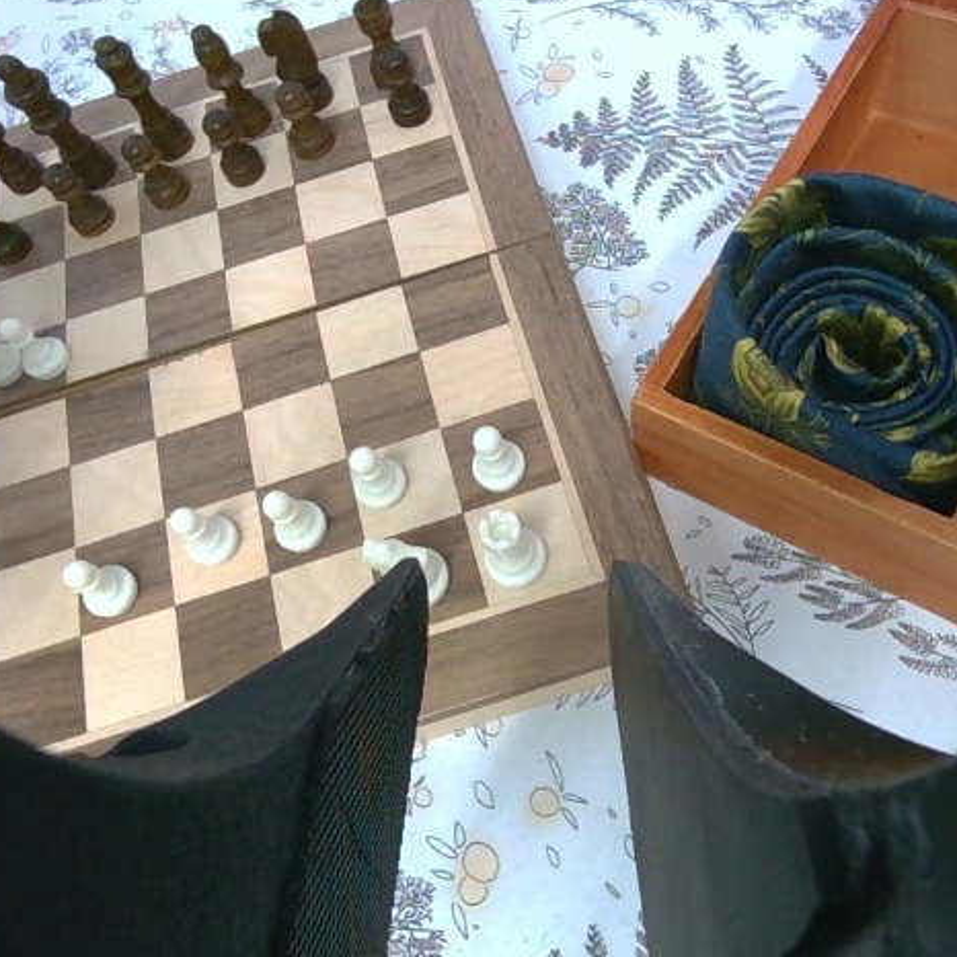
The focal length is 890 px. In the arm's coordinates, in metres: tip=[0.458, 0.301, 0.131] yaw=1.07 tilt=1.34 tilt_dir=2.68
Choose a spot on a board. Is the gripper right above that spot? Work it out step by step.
Board: at (343, 315)
Going straight down, the gripper lands at: (590, 722)
Error right in the image ≈ -0.076 m
Error up in the image ≈ 0.132 m
Image right, in the arm's axes = (cos(yaw), sin(yaw)) = (cos(1.07), sin(1.07)) = (0.480, 0.877)
Image up, in the arm's axes = (-sin(yaw), cos(yaw)) = (-0.877, 0.480)
Move = error right · image right + error up · image up = -0.076 · (0.480, 0.877) + 0.132 · (-0.877, 0.480) = (-0.152, -0.003) m
New position = tip + move = (0.458, 0.301) + (-0.152, -0.003) = (0.306, 0.298) m
Length of the move = √((-0.152)² + (-0.003)²) = 0.152 m
Lined up (within 0.02 m)? 0.152 ≥ 0.02, so no
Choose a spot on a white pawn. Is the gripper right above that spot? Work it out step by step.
White pawn: at (40, 350)
Going straight down, the gripper lands at: (590, 722)
Error right in the image ≈ -0.183 m
Error up in the image ≈ 0.124 m
Image right, in the arm's axes = (cos(yaw), sin(yaw)) = (cos(1.07), sin(1.07)) = (0.480, 0.877)
Image up, in the arm's axes = (-sin(yaw), cos(yaw)) = (-0.877, 0.480)
Move = error right · image right + error up · image up = -0.183 · (0.480, 0.877) + 0.124 · (-0.877, 0.480) = (-0.197, -0.101) m
New position = tip + move = (0.458, 0.301) + (-0.197, -0.101) = (0.261, 0.200) m
Length of the move = √((-0.197)² + (-0.101)²) = 0.221 m
Lined up (within 0.02 m)? 0.221 ≥ 0.02, so no
